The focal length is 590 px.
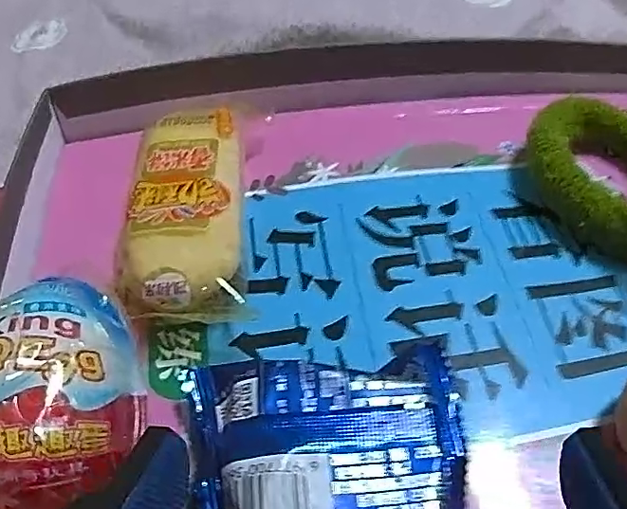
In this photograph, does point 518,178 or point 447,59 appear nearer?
point 518,178

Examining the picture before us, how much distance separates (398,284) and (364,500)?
8.5 cm

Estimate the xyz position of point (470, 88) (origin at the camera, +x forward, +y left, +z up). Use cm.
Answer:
(25.9, -7.2, 7.8)

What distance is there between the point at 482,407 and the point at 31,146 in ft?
0.63

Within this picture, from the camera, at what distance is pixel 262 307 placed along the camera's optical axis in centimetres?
19.2

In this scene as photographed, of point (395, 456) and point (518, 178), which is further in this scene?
point (518, 178)

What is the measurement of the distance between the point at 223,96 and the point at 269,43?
1.93 inches

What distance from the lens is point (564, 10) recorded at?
0.31 meters

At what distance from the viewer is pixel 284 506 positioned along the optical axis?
0.401 feet

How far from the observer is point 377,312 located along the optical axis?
187mm

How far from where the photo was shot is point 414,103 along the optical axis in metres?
0.26

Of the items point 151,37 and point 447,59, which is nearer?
point 447,59

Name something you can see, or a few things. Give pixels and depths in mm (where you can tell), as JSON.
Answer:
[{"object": "blue biscuit packet", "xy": [328, 483], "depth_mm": 127}, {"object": "shallow box lid", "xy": [352, 76], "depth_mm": 252}, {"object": "green fuzzy ring", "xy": [608, 185]}]

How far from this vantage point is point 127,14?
31.6cm

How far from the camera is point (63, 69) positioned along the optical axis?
285mm

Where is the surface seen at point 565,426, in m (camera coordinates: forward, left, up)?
(0.157, -0.074, -0.051)

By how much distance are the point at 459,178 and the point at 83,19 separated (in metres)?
0.25

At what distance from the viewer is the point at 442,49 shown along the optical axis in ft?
0.81
